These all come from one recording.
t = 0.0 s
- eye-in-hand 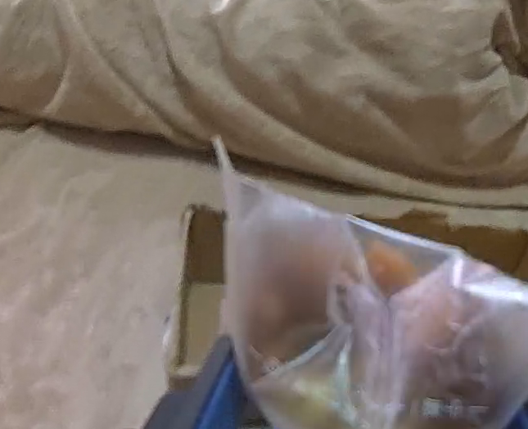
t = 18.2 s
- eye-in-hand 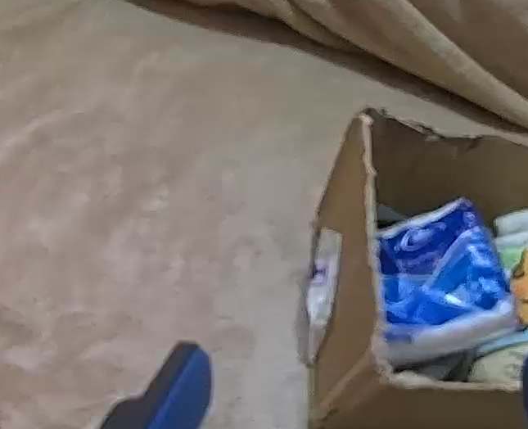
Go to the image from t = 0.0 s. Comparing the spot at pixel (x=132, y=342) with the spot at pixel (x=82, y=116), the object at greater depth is the spot at pixel (x=82, y=116).
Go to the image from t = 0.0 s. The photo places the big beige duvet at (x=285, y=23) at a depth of 43.9 centimeters.
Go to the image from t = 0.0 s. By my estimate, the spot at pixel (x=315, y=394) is 8.6 centimeters from the camera.
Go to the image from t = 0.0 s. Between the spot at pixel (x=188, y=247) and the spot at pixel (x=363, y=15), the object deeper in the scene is the spot at pixel (x=363, y=15).
